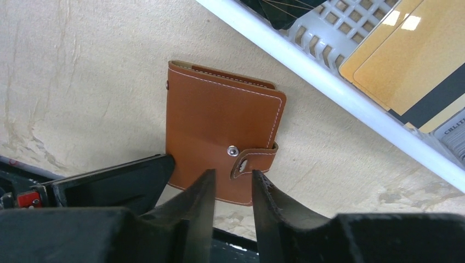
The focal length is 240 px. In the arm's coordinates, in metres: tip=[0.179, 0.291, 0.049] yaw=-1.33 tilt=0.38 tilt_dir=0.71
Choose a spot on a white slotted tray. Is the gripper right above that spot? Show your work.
White slotted tray: pixel (293, 46)
Where the gripper would land: (239, 157)
Offset right in the picture ≈ 0.027 m
Offset up in the picture ≈ 0.078 m
Picture right, in the arm's axes = (cos(yaw), sin(yaw)) = (cos(-1.33), sin(-1.33)) = (0.238, -0.971)
Picture up, in the arm's axes = (-sin(yaw), cos(yaw)) = (0.971, 0.238)
Move = offset right × picture right + offset up × picture up = 0.027 × (0.238, -0.971) + 0.078 × (0.971, 0.238) = (0.082, -0.008) m
New position = tip + move = (0.179, 0.291) + (0.082, -0.008) = (0.261, 0.283) m
Distance to move = √(0.082² + (-0.008)²) = 0.082 m
Lined up (within 0.02 m)? 0.082 ≥ 0.02, so no
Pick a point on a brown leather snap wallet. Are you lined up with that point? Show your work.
Brown leather snap wallet: pixel (225, 106)
Where the gripper would land: (239, 157)
Offset right in the picture ≈ -0.011 m
Offset up in the picture ≈ 0.036 m
Picture right, in the arm's axes = (cos(yaw), sin(yaw)) = (cos(-1.33), sin(-1.33)) = (0.238, -0.971)
Picture up, in the arm's axes = (-sin(yaw), cos(yaw)) = (0.971, 0.238)
Move = offset right × picture right + offset up × picture up = -0.011 × (0.238, -0.971) + 0.036 × (0.971, 0.238) = (0.032, 0.019) m
New position = tip + move = (0.179, 0.291) + (0.032, 0.019) = (0.211, 0.310) m
Distance to move = √(0.032² + 0.019²) = 0.037 m
Lined up (within 0.02 m)? 0.037 ≥ 0.02, so no
